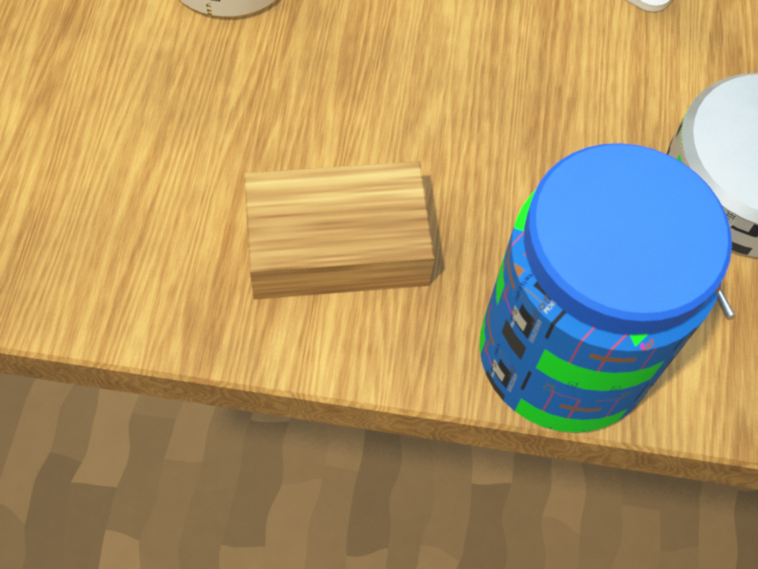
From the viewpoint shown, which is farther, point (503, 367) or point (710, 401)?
point (710, 401)

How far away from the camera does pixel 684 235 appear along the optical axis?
0.352 m

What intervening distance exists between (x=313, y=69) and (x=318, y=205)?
99 mm

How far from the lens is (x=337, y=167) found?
45.9 cm

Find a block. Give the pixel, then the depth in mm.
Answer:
[337, 230], 445 mm

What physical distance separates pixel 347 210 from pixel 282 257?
0.036 metres

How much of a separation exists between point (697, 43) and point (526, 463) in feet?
3.035

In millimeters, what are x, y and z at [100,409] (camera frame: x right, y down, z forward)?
(-374, 168, 1392)

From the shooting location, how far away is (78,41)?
51.8cm

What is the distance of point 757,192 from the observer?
455 mm

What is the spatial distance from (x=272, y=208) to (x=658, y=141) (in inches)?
7.71

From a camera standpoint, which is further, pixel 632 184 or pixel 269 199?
pixel 269 199

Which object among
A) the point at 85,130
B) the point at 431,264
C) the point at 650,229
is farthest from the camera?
the point at 85,130

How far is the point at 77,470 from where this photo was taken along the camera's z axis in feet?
4.440

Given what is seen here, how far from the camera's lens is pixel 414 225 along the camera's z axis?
0.448 meters

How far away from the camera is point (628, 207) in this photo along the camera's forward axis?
356mm

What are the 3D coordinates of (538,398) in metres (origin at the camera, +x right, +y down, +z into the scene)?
(0.063, 0.045, 0.410)

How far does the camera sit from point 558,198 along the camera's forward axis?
356mm
